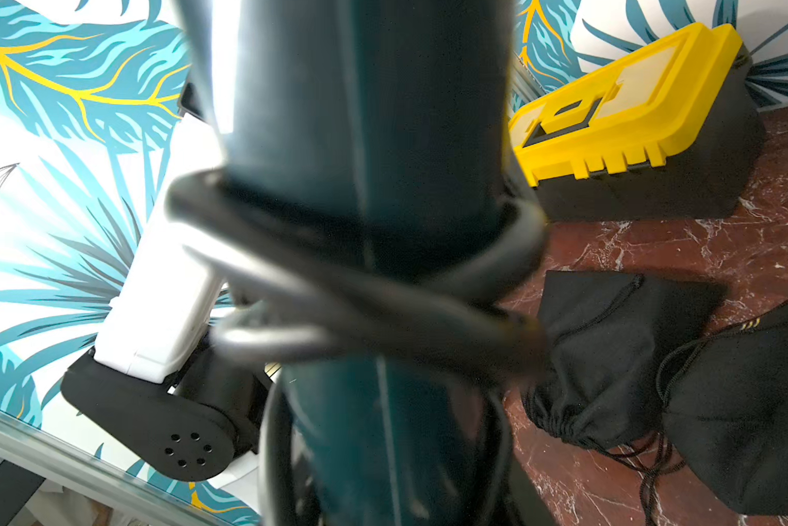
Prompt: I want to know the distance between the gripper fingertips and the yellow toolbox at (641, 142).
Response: 438 millimeters.

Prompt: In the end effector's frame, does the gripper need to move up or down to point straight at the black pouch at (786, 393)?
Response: Down.

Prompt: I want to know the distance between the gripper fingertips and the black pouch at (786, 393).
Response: 318 millimeters.

